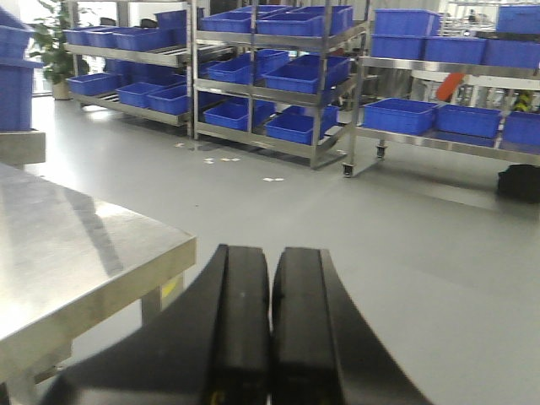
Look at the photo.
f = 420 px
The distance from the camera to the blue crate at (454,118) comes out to 287 cm.
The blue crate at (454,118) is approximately 19 cm in width.
